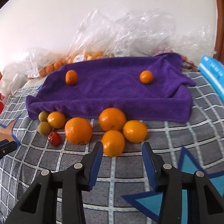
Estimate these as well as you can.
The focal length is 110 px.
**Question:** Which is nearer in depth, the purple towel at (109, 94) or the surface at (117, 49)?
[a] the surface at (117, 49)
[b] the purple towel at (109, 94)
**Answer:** b

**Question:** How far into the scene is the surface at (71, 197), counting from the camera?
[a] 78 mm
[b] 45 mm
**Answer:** b

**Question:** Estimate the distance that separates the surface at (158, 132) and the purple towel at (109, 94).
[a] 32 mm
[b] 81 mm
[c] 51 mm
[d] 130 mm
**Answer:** d

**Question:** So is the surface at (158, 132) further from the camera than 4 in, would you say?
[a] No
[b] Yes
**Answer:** b

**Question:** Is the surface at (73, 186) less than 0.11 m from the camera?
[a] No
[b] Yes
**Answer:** b

